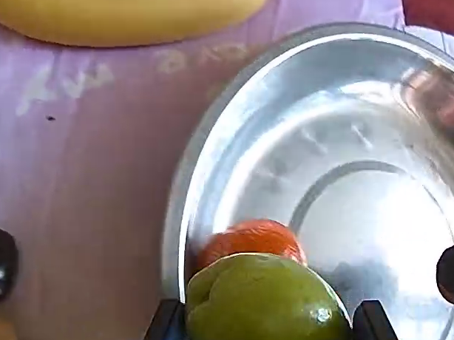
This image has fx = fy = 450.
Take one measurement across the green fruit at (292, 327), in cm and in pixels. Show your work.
Physical size ≈ 4.3 cm
Edge pixels: (186, 327), (350, 327)
Apparent size = 350 - 186 = 164 px
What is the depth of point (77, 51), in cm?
17.9
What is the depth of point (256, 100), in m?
0.18
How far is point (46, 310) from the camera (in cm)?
15.1
